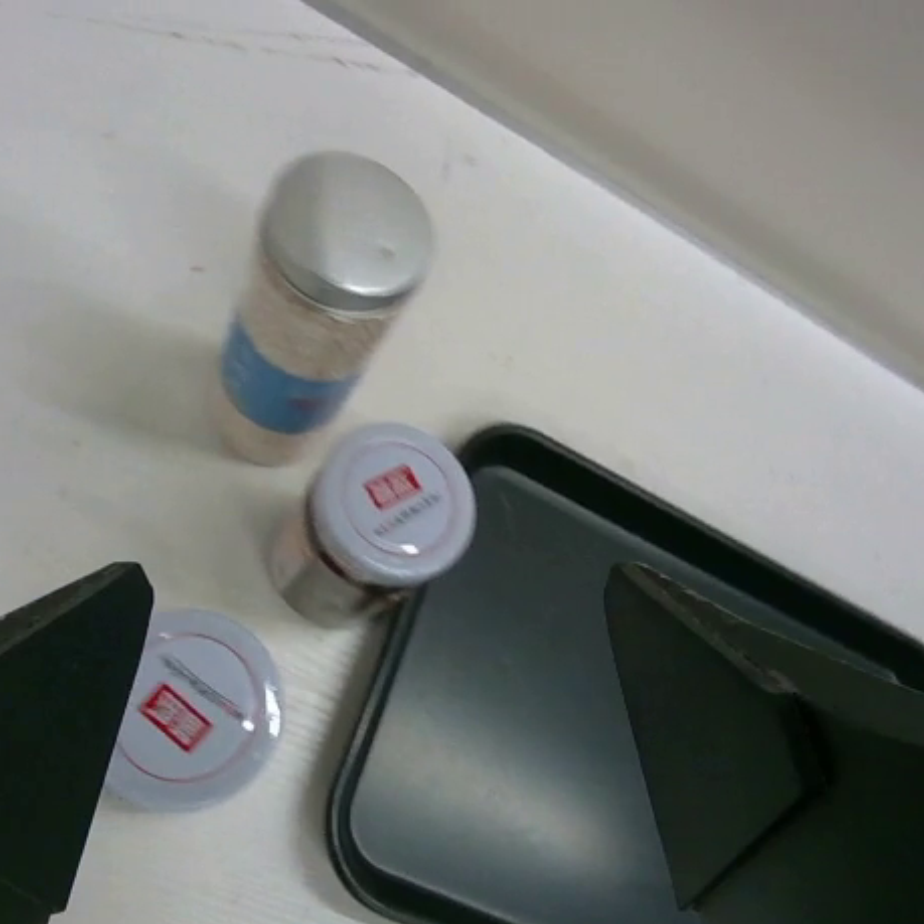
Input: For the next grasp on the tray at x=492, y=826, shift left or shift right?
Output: Right.
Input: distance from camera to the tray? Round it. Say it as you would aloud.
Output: Thirty-six centimetres.
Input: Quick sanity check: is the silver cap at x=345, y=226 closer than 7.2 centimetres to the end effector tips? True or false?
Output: False.
